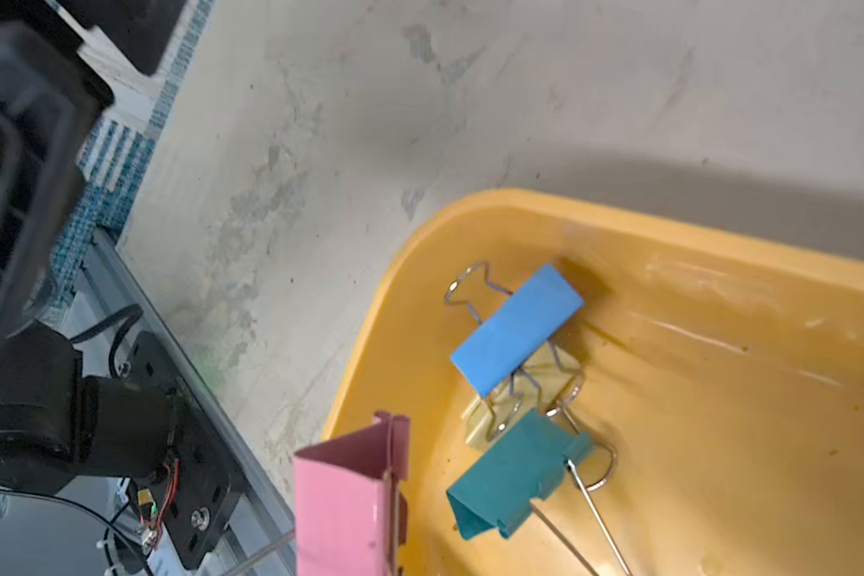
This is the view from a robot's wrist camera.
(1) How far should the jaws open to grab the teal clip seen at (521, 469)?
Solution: 23 millimeters
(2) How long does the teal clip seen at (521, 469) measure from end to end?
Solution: 51 millimeters
